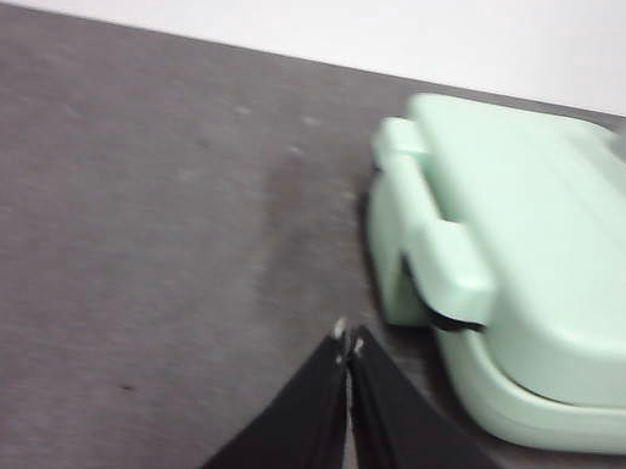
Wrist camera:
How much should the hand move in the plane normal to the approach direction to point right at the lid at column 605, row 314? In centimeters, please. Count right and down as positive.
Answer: (9.9, 4.3)
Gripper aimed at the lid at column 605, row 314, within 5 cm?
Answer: No
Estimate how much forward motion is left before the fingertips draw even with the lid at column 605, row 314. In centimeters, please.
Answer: 8.4
